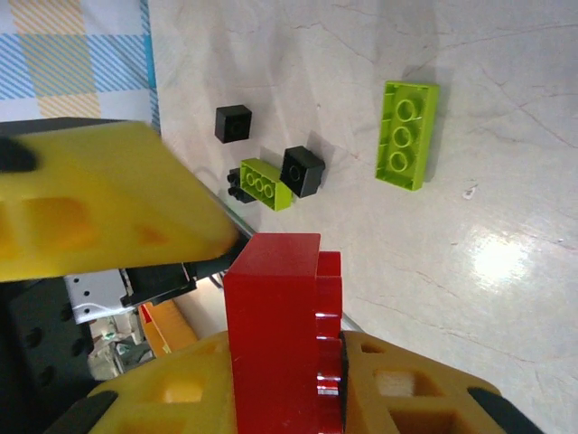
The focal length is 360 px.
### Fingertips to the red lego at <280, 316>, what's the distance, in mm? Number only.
24

